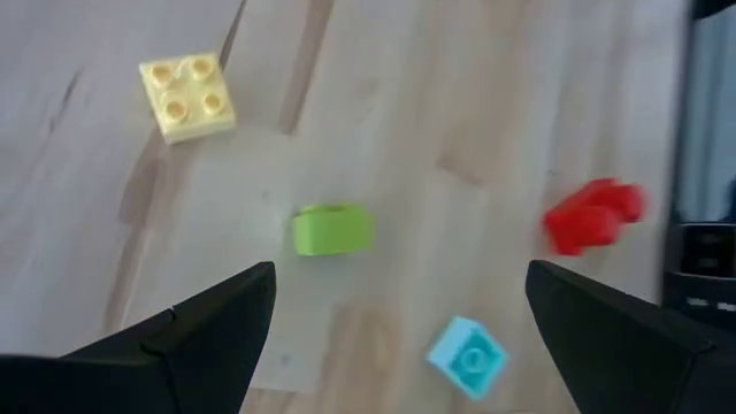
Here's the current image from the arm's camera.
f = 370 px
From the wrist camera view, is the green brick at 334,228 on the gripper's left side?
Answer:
Yes
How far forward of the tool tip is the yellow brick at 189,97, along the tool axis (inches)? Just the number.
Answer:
2.9
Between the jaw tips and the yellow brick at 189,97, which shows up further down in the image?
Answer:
The jaw tips
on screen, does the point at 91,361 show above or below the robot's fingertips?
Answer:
Below
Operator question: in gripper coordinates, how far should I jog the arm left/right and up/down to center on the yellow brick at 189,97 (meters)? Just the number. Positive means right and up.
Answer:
-0.090, 0.047
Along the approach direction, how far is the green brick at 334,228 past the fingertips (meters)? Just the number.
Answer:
0.062
